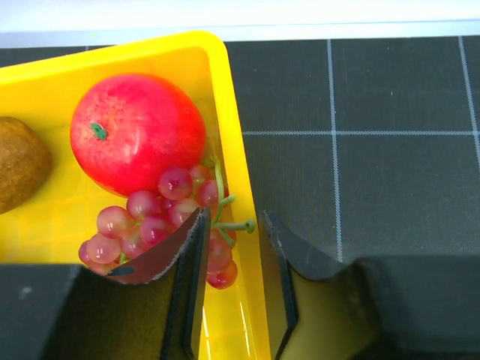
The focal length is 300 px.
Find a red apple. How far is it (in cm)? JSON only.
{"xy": [136, 131], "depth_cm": 15.8}
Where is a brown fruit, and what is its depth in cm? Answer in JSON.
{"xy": [19, 160], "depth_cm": 19.7}
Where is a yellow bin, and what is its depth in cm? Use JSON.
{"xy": [226, 83], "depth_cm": 17.0}
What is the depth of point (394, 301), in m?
0.032
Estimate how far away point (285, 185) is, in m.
0.218
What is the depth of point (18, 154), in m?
0.196
